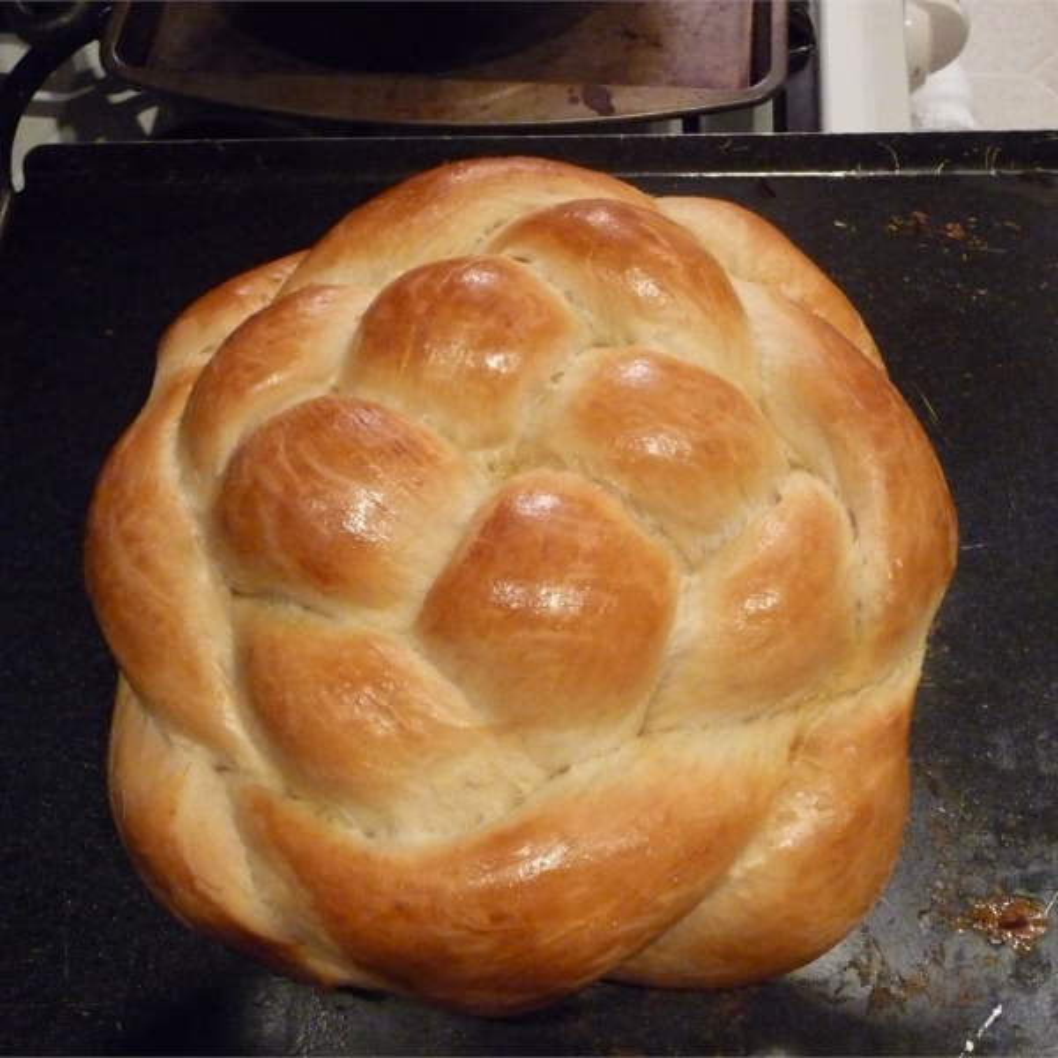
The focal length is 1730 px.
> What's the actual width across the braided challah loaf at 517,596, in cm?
roughly 26.0 cm
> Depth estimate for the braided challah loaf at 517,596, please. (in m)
roughly 0.479 m
